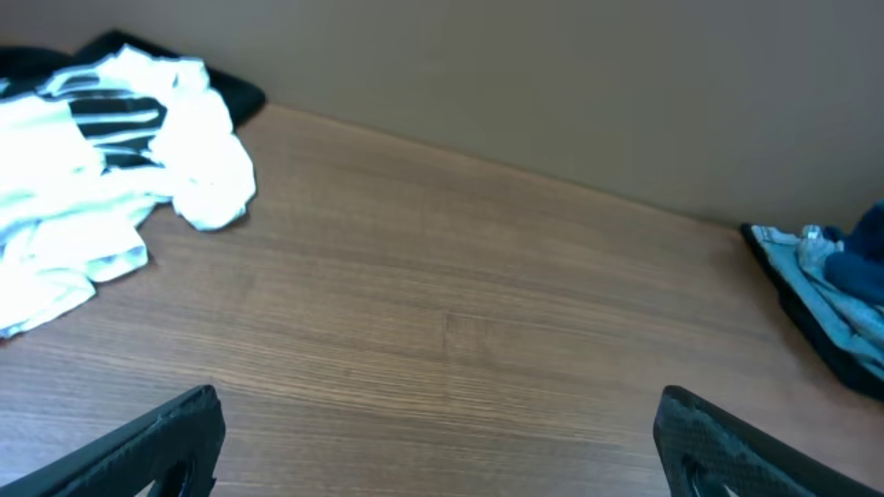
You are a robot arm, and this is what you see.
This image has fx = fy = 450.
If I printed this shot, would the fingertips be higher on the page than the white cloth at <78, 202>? No
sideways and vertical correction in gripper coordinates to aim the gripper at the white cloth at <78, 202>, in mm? 274 millimetres left and 43 millimetres down
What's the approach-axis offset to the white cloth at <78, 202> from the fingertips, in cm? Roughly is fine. Around 24 centimetres
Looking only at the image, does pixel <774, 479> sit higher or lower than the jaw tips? Lower
